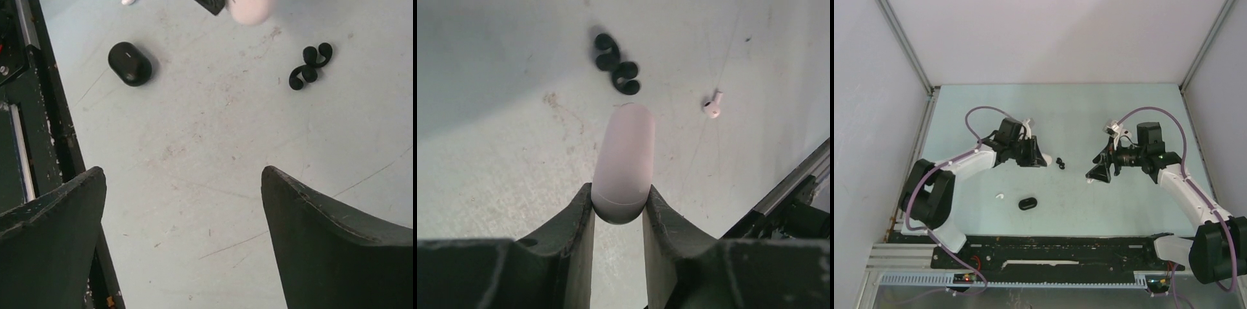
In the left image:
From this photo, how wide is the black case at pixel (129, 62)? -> 0.039 meters
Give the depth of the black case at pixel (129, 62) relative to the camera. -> 0.365 meters
